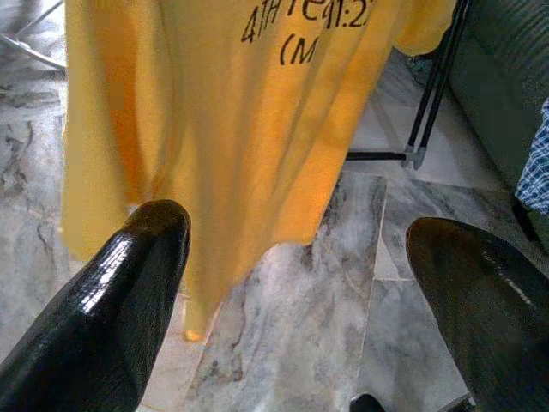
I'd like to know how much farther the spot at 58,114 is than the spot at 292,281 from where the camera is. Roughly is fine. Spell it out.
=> fifteen centimetres
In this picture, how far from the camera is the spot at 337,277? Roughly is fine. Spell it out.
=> eighty centimetres
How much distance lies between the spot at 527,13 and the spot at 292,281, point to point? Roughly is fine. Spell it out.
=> eighty-four centimetres
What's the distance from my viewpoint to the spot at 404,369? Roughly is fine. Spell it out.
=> seventy-one centimetres
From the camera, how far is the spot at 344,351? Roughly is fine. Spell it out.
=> seventy-one centimetres
